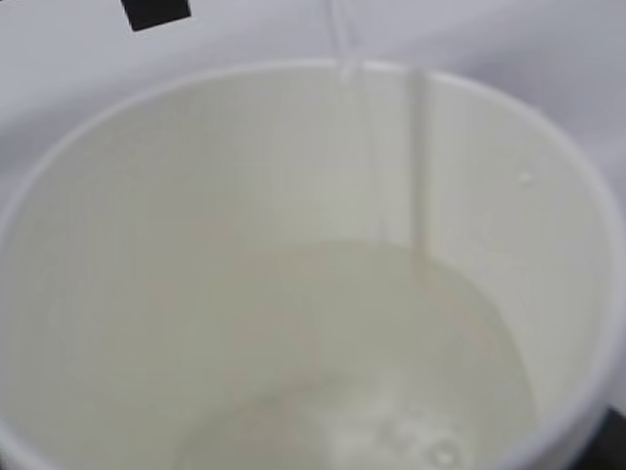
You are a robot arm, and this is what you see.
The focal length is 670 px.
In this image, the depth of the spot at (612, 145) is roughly 0.295 metres.
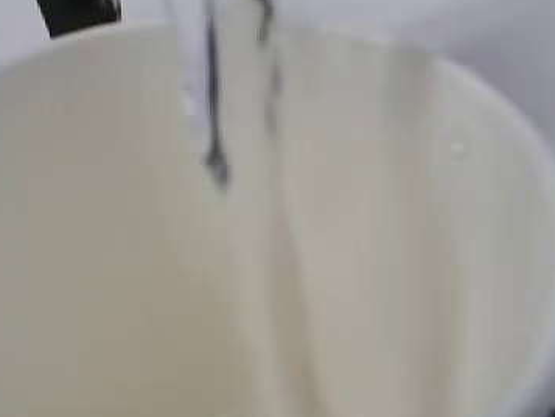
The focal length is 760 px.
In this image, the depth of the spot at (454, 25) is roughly 0.390 metres.
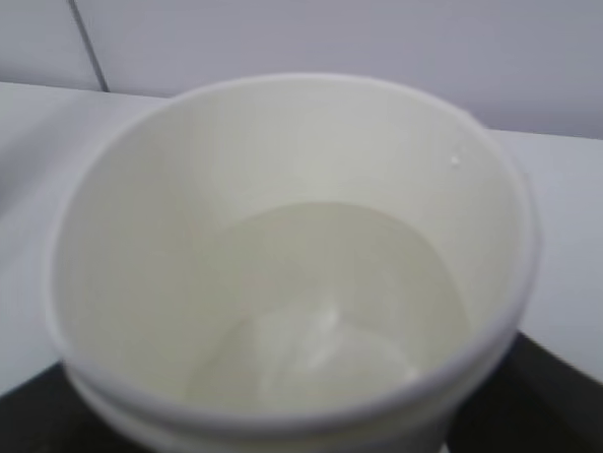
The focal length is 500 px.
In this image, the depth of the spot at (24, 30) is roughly 0.417 metres.
